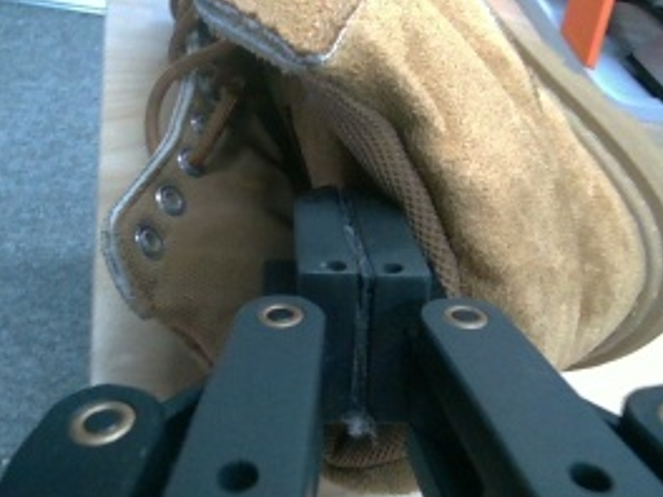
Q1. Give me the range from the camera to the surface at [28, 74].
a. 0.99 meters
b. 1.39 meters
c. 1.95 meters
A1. a. 0.99 meters

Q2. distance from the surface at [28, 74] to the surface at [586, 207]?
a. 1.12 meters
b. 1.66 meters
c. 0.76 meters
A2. a. 1.12 meters

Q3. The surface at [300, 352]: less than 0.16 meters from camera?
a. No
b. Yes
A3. b. Yes

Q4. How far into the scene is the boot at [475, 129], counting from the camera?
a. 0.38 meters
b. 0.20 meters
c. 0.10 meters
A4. c. 0.10 meters

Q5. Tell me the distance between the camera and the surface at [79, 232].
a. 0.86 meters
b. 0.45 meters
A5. a. 0.86 meters

